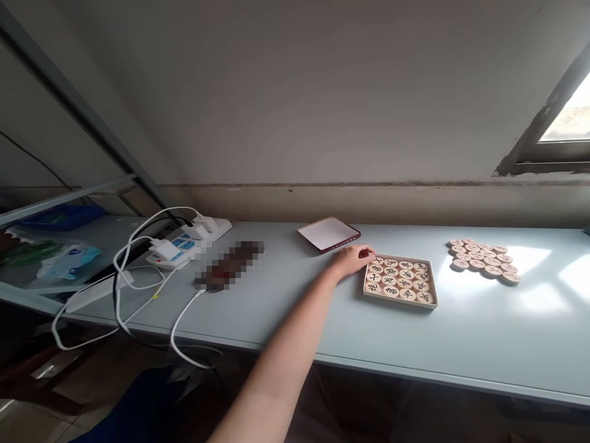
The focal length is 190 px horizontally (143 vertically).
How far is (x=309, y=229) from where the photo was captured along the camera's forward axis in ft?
1.688

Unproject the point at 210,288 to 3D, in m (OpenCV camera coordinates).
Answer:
(-0.193, 0.203, 0.458)

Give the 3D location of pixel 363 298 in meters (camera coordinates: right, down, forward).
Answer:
(0.125, 0.182, 0.337)

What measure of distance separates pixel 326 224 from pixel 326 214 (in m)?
0.103

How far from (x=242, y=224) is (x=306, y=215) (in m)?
0.204

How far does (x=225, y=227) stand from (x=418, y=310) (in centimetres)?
53.7

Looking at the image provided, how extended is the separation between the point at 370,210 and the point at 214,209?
1.765ft

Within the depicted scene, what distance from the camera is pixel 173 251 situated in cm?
48.9

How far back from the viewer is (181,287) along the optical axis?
43.2 centimetres

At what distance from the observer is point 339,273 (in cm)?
35.1

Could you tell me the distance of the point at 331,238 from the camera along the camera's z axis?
18.43 inches

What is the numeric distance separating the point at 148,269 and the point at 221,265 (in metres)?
0.197

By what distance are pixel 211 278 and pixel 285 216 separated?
32.3cm

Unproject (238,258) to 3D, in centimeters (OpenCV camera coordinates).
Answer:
(-13.6, 12.0, 48.4)

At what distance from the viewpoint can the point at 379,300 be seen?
330 mm

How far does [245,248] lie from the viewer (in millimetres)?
490

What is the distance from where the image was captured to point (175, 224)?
2.268 feet

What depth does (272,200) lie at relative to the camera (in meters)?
0.625
